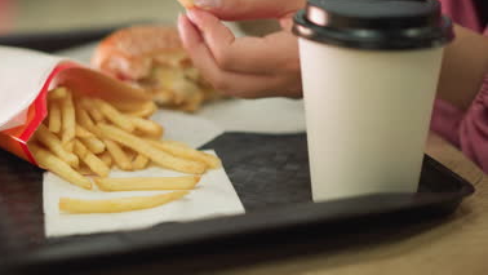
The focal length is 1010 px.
How wide is the french fry located at (118,203), so I know how far to open the claw? I need it in millimetres.

8 millimeters

Quick check: how far is the black cup lid located at (373,20) from the french fry located at (118,203)?
(A) 185 millimeters
(B) 327 millimeters

A

What's the biggest dimension of the french fry located at (118,203)?
(A) 118 millimeters
(B) 77 millimeters
(C) 181 millimeters

B

Find the depth of the black cup lid located at (373,20).
(A) 1131 millimeters
(B) 532 millimeters

B

